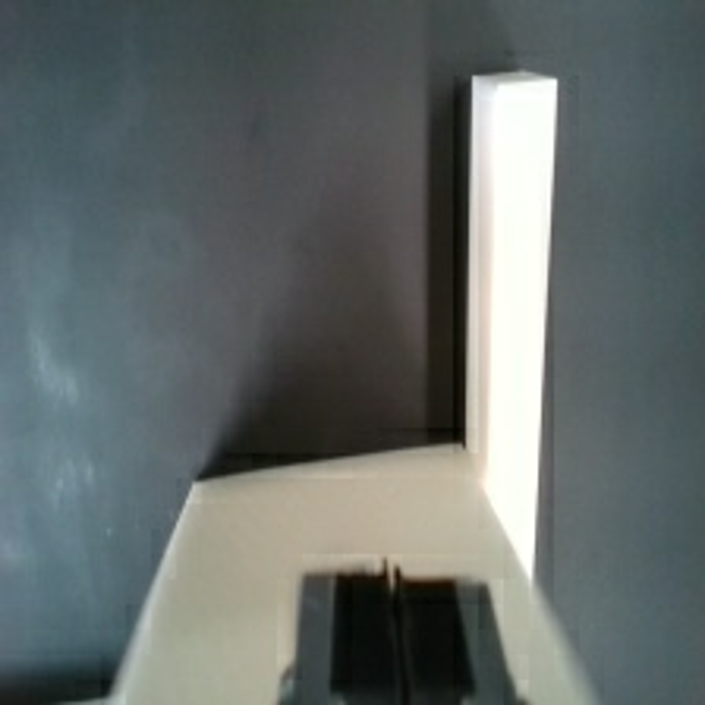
Q1. Where in the image can you see a narrow white panel? If something is missing from the image, reply "can't see it".
A1. [511, 284]

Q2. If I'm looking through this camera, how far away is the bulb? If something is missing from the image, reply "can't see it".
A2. can't see it

